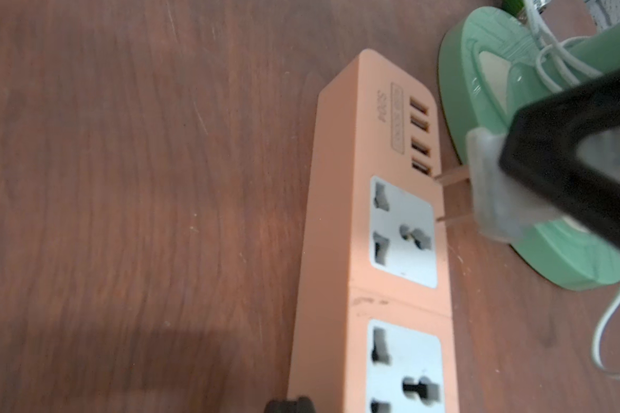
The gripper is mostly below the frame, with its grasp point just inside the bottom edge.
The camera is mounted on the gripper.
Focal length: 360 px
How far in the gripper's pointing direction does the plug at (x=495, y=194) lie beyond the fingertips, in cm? That'd be 2.2 centimetres.
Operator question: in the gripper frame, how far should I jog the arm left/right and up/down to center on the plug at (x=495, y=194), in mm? Move the gripper 53 millimetres to the right and 48 millimetres up.
